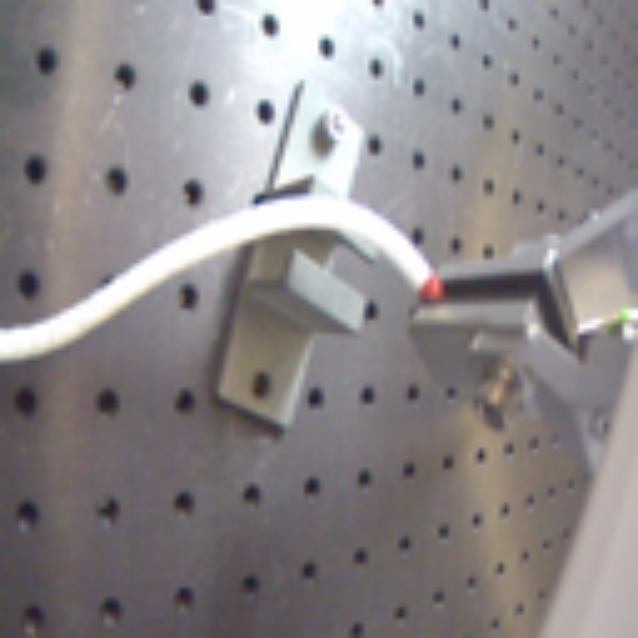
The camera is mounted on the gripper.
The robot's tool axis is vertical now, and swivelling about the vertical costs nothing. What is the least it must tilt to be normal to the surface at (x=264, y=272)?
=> around 89 deg
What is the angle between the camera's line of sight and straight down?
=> around 35 deg
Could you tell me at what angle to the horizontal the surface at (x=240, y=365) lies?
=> around 2 deg
